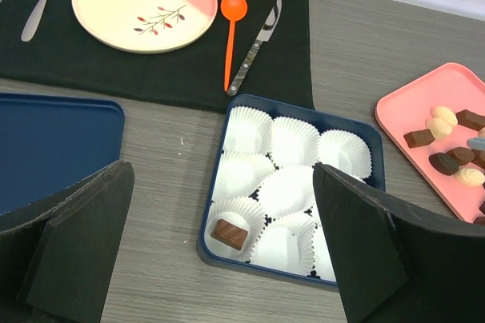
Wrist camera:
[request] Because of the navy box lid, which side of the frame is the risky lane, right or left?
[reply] left
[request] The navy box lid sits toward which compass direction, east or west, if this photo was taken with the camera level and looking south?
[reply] east
